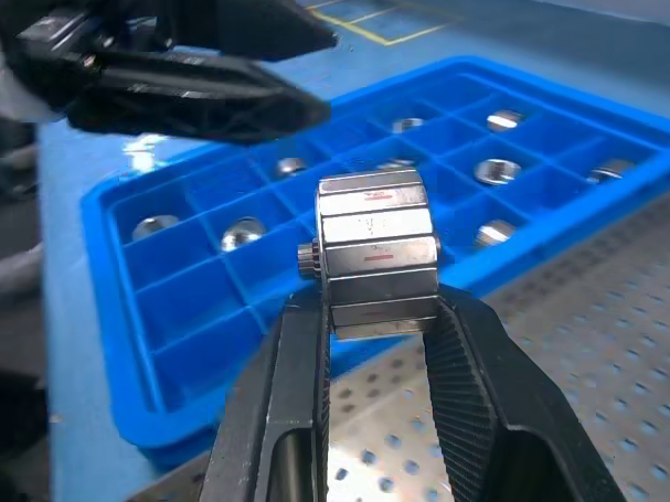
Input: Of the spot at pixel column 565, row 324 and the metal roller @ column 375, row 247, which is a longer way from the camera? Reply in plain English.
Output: Looking at the spot at pixel column 565, row 324 and the metal roller @ column 375, row 247, the one further back is the spot at pixel column 565, row 324.
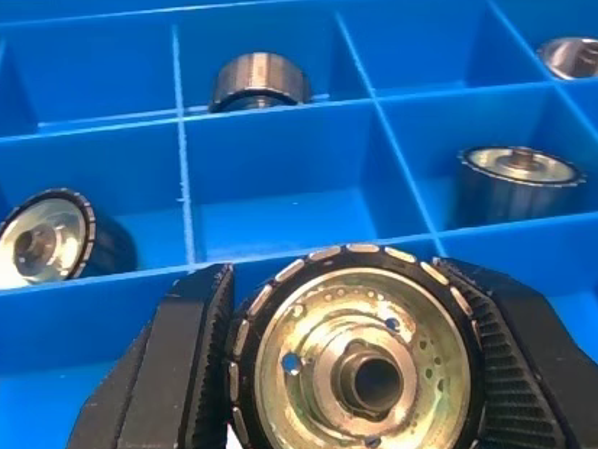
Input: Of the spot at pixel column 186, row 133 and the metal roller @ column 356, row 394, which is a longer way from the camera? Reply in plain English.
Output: Looking at the spot at pixel column 186, row 133 and the metal roller @ column 356, row 394, the one further back is the spot at pixel column 186, row 133.
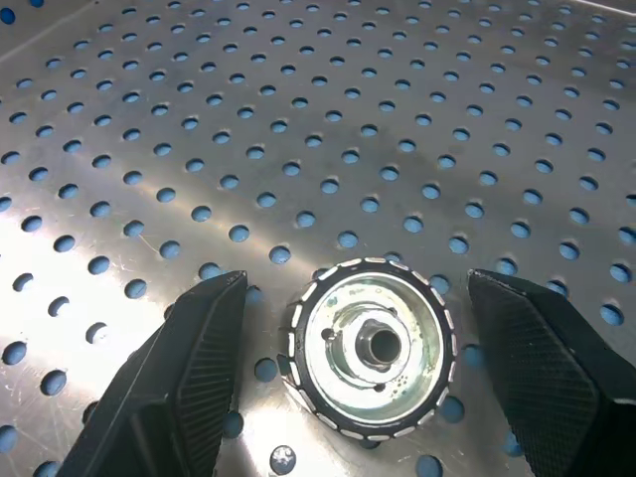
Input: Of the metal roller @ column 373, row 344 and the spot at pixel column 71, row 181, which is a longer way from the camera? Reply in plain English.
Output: Looking at the metal roller @ column 373, row 344 and the spot at pixel column 71, row 181, the one further back is the spot at pixel column 71, row 181.
